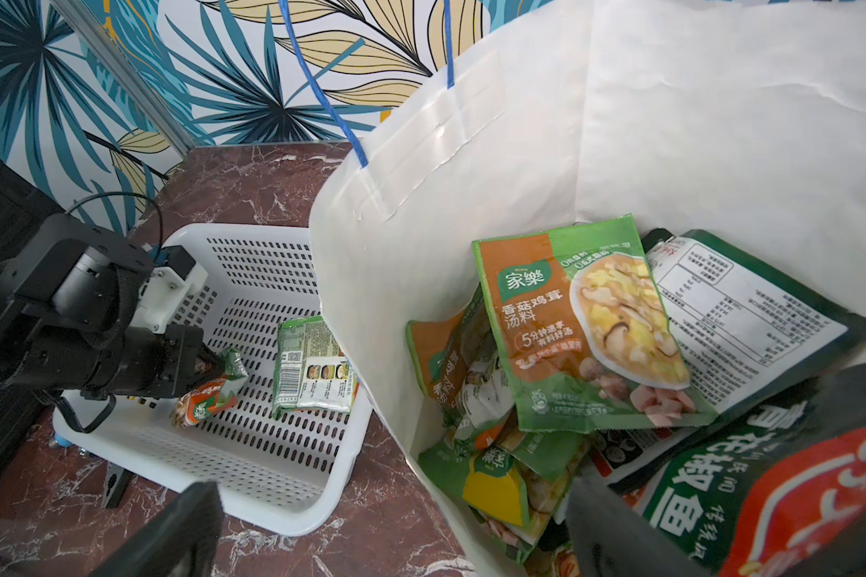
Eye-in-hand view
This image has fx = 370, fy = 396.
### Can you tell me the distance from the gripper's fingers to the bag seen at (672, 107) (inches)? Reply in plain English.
The bag seen at (672, 107) lies roughly 11.3 inches from the fingertips.

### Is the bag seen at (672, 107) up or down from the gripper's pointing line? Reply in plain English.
In the gripper's frame, the vertical direction toward the bag seen at (672, 107) is up.

